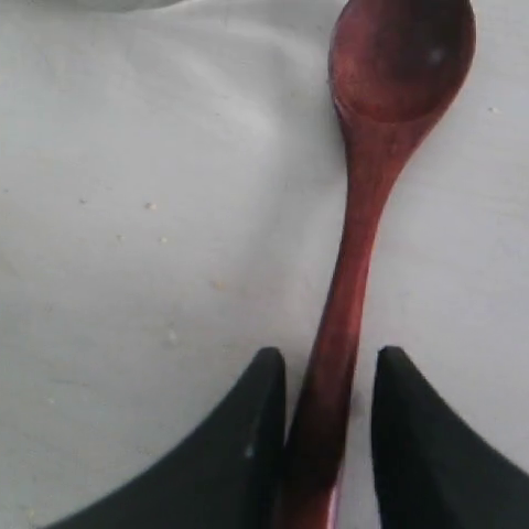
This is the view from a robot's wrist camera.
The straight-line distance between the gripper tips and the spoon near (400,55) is 10 cm.
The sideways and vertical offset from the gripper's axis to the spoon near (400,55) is 2 cm right and 7 cm up.
